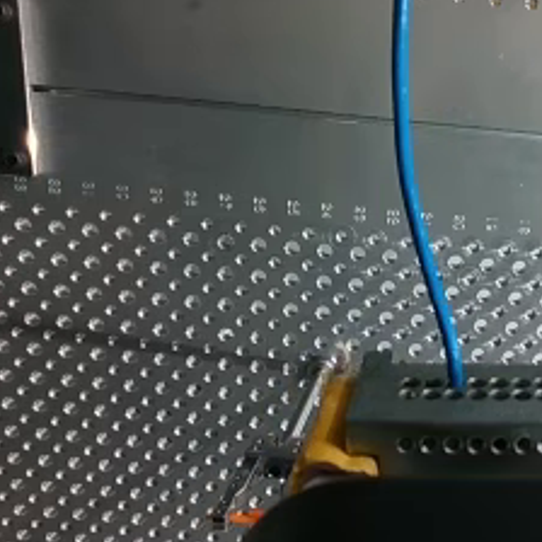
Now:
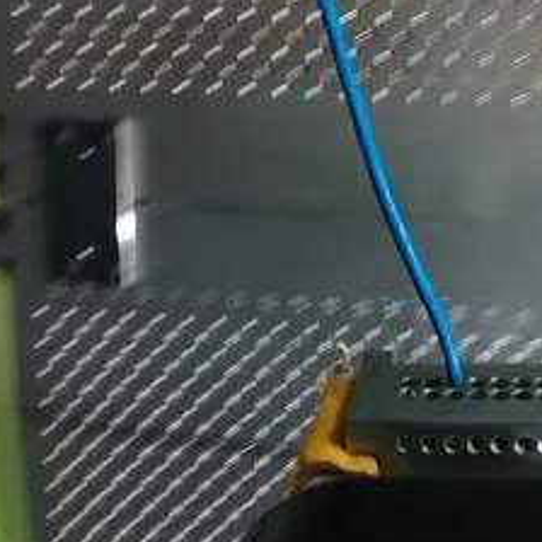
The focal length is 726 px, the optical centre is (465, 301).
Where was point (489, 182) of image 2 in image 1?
[426, 81]
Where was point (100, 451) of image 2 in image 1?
[13, 348]
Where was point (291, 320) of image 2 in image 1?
[218, 217]
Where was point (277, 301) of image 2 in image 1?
[197, 198]
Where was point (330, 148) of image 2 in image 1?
[260, 36]
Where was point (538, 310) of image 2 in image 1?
[467, 216]
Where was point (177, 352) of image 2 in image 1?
[96, 246]
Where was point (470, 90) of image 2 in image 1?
out of view
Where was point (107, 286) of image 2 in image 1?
[17, 176]
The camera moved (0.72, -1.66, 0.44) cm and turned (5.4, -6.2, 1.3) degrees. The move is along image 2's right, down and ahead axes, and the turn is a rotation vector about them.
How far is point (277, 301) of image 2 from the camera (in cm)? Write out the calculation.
Same point in image 1: (197, 198)
Lens distortion: small
With the camera's turn undone = (197, 198) rotated by (-5.4, 6.2, -1.3) degrees = (284, 274)
Disparity in y = 274 - 301 = -27 px
Pixels from centre = 274 - 301 = -27 px
Depth = (focal length * move down - pixels from centre * move ahead) / disparity = (726 * (-1.66) - (-27) * 0.44) / (-27) = (-1205.16 - (-11.88)) / (-27) = -1193.28 / (-27) = 44.2 cm
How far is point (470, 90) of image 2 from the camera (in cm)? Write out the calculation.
Same point in image 1: out of view, so can't triangulate
Estimated depth ≈ 41.1 cm
